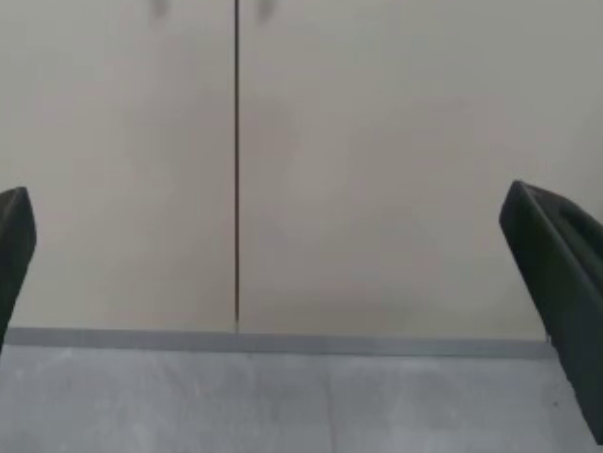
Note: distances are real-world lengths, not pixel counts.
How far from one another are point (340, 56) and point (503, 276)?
31.7 cm

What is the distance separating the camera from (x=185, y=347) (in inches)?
33.32

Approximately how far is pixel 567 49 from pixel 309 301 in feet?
1.147

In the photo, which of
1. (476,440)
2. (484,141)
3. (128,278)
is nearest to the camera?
(484,141)

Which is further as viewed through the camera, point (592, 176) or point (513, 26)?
point (592, 176)

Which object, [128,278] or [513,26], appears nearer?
[513,26]

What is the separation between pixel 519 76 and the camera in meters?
0.512

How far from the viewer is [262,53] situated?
48.3 centimetres

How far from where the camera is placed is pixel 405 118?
534 mm

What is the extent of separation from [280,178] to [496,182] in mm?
192

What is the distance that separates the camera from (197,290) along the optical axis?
67.8cm

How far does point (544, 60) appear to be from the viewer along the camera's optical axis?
1.651 ft

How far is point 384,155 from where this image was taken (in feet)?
1.841

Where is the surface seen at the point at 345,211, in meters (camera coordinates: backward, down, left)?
(-0.605, -0.014, -0.039)

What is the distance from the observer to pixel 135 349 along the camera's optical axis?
846mm

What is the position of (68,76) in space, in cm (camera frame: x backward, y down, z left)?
(-48.6, -11.9, 18.4)

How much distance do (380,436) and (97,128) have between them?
50.4 cm

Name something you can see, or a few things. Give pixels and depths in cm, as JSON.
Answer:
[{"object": "cabinet doors", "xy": [382, 112], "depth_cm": 52.9}, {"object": "floor", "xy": [189, 440], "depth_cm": 76.3}]
